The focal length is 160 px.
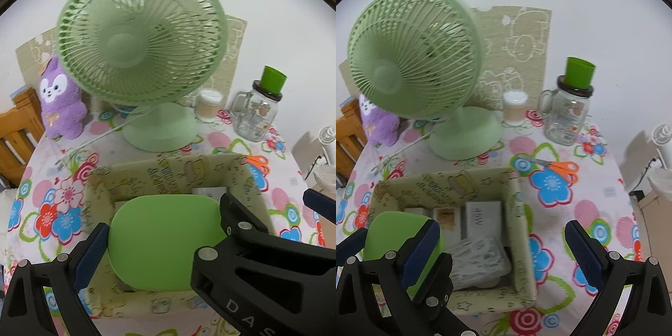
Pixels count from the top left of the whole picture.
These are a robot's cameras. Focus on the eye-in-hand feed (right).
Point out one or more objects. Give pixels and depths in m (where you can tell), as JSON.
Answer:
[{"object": "printed cardboard box", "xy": [518, 232], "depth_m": 0.145}, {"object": "clear glossy glass jar", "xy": [566, 119]}, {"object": "floral cloth-covered tabletop", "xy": [580, 196], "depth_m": 0.264}]

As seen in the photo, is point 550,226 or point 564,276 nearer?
point 564,276

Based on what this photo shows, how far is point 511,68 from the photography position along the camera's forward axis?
1.082 feet

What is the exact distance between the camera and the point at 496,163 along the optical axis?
0.31 metres

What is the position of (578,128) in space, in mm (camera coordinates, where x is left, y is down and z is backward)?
(-148, -80, -288)

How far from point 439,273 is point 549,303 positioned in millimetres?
187

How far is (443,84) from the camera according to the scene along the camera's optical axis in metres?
0.15

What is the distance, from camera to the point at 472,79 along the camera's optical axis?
16.5 cm

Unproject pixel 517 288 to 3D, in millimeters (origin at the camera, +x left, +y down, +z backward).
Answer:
(-14, 123, -130)

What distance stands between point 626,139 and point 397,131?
827 millimetres

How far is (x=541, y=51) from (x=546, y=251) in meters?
0.41

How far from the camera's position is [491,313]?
94 millimetres

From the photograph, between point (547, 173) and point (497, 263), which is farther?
point (547, 173)

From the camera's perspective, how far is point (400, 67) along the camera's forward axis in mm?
117

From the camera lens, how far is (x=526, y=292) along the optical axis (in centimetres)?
10.7

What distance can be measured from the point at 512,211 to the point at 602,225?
0.606 ft

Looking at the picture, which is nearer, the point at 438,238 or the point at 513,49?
the point at 438,238

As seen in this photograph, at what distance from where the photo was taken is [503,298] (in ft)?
0.38
